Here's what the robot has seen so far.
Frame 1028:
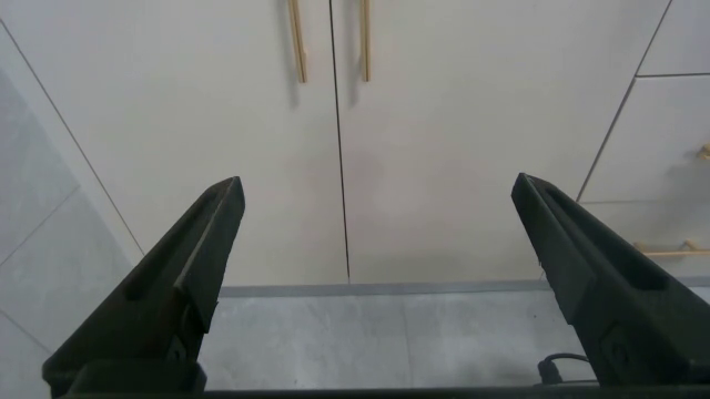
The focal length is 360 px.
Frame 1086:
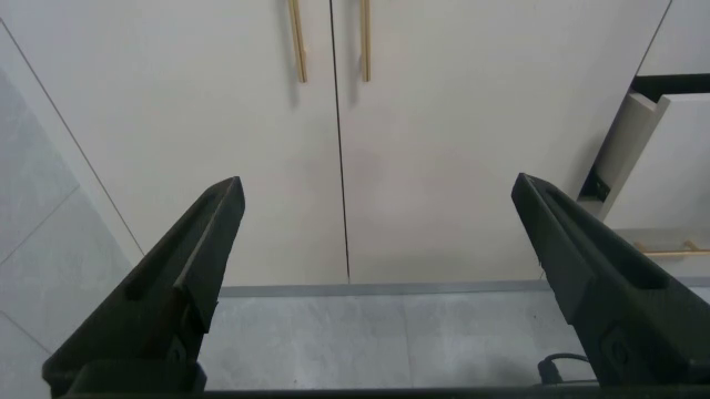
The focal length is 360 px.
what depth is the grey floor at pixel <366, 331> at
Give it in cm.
approx. 80.6 centimeters
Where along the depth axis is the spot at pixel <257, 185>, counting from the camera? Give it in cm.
approx. 59.5 centimeters
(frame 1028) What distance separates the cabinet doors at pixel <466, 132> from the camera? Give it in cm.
approx. 54.0 centimeters
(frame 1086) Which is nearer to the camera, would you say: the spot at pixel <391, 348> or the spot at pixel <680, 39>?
the spot at pixel <680, 39>
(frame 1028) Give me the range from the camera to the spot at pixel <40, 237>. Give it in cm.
approx. 52.2 centimeters
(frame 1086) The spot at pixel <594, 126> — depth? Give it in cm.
approx. 54.0 centimeters
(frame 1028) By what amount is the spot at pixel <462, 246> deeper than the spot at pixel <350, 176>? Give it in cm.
approx. 11.6 centimeters
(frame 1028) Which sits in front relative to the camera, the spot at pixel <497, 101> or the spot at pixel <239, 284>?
the spot at pixel <497, 101>
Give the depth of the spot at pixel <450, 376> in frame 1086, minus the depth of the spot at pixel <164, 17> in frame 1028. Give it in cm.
29.1 centimeters
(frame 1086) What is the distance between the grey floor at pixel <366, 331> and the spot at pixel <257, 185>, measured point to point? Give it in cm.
approx. 42.3 centimeters
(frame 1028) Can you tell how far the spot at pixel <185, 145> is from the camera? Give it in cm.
approx. 54.5 centimeters
